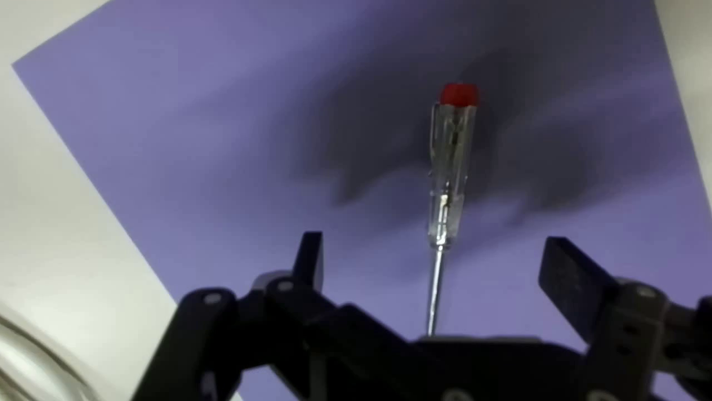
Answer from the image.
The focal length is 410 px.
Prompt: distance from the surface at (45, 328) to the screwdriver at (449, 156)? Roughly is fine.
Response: My estimate is 239 mm.

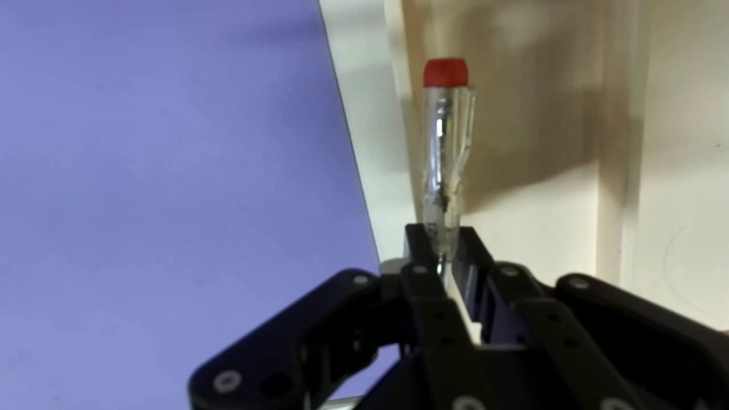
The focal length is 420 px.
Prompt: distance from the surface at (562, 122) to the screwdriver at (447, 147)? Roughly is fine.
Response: My estimate is 74 mm.

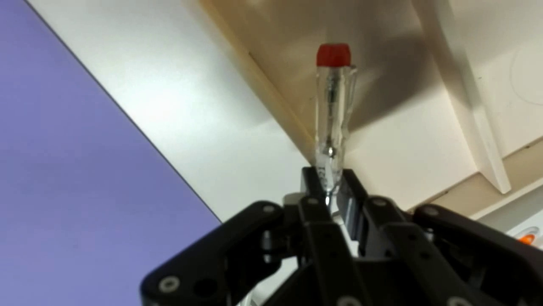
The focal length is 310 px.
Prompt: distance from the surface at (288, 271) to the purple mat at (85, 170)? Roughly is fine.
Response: My estimate is 153 mm.

